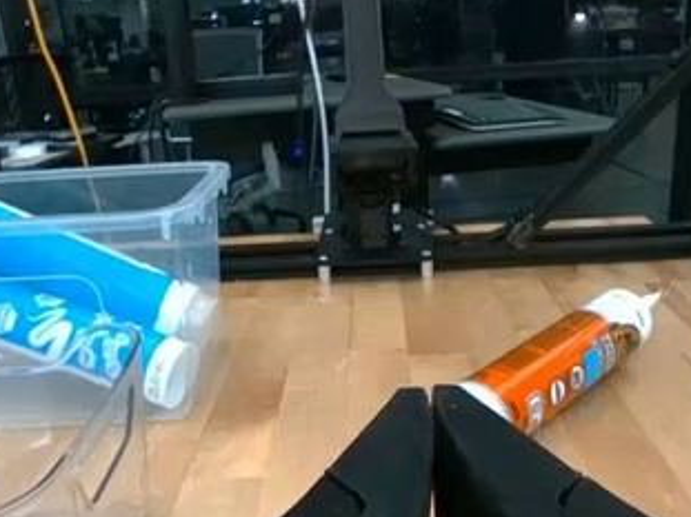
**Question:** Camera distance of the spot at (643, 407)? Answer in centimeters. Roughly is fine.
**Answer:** 48

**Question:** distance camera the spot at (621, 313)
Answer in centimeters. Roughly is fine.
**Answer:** 52

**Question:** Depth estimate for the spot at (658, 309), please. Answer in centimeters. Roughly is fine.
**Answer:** 65

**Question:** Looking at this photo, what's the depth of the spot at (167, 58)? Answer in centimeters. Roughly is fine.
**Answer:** 119

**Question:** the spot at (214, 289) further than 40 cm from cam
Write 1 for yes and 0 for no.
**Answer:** 1

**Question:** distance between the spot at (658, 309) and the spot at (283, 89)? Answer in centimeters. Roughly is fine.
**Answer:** 80

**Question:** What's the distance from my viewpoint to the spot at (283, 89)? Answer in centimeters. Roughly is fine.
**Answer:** 126

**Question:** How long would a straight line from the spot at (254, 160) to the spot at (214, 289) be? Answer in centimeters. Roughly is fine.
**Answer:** 60

